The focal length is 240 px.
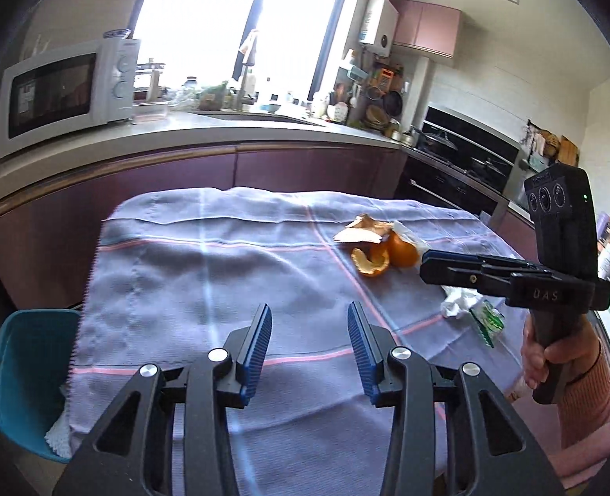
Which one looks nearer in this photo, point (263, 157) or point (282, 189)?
point (263, 157)

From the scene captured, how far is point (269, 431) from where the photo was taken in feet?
0.396

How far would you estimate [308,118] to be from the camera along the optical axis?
4.572 ft

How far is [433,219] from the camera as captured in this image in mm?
508

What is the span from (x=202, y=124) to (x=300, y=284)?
1.684ft

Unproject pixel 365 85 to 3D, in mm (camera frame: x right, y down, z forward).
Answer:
(510, -1383, 1671)

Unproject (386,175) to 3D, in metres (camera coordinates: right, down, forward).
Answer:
(0.570, -0.513, 1.575)

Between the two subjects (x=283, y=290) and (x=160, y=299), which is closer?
(x=160, y=299)

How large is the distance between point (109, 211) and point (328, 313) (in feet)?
1.602

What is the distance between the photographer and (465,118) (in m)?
1.465

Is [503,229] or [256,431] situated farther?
[503,229]

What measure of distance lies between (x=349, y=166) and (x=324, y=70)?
1017mm

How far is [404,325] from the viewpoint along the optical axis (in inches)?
9.01

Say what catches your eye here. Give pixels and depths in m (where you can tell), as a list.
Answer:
- teal bin (29, 370)
- green-printed packet (488, 321): 0.230 m
- lilac tablecloth (213, 276): 0.220 m

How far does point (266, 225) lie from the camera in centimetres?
31.9

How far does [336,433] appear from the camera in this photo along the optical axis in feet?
0.410

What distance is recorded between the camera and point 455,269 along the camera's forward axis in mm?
138

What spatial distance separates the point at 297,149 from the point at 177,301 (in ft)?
2.316
